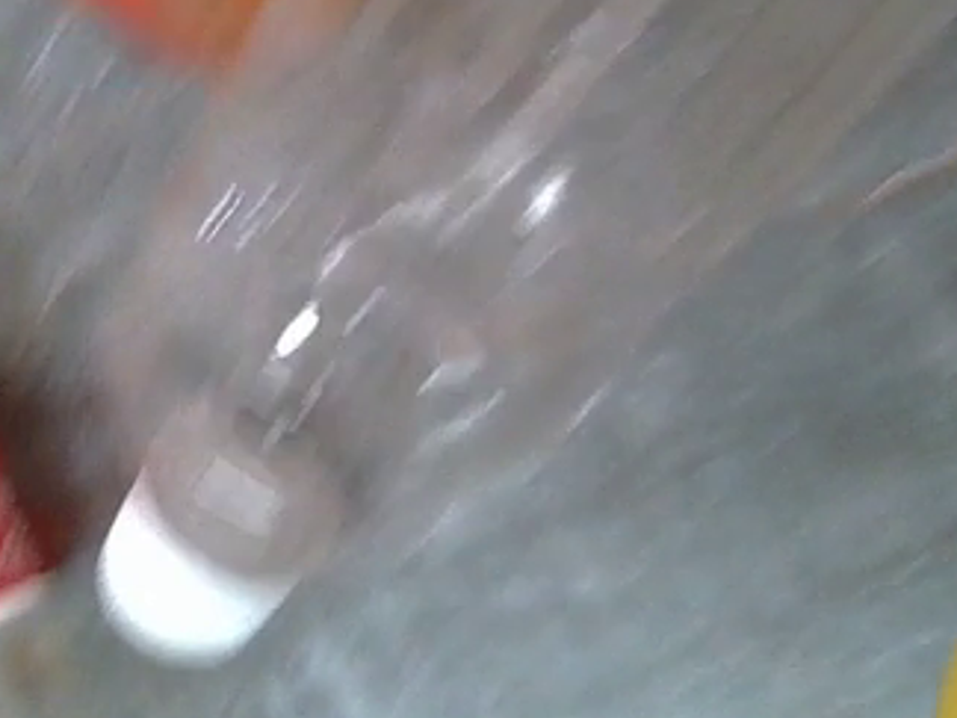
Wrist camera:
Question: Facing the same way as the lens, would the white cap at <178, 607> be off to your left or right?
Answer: left

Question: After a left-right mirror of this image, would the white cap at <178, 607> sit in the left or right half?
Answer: right

